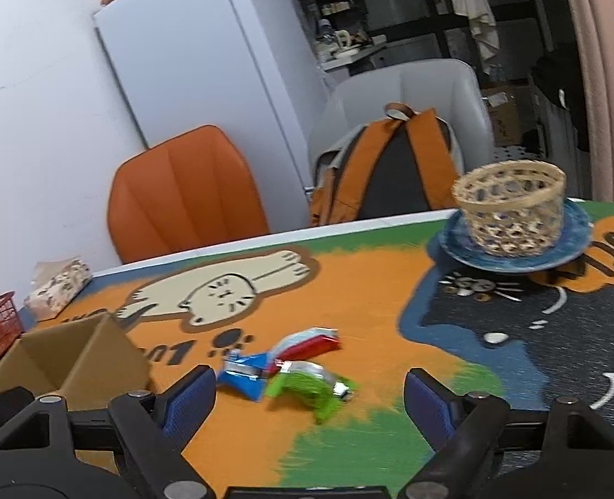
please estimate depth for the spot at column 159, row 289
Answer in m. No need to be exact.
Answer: Estimated at 0.62 m.
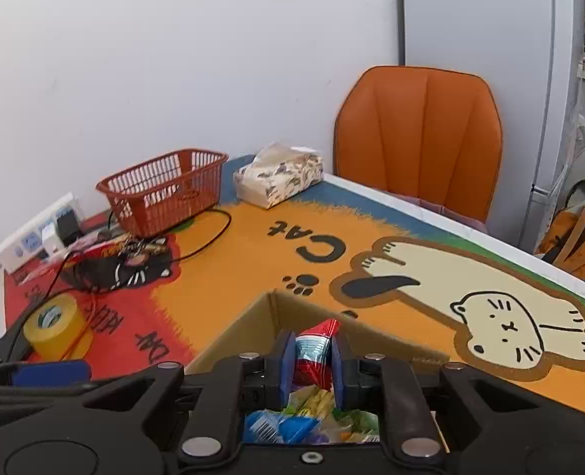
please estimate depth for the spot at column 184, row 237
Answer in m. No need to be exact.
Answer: Estimated at 0.58 m.
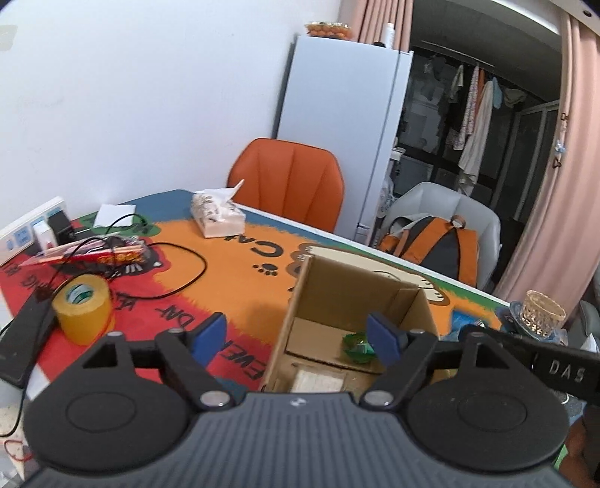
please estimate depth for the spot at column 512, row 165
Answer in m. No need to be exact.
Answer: Estimated at 2.36 m.
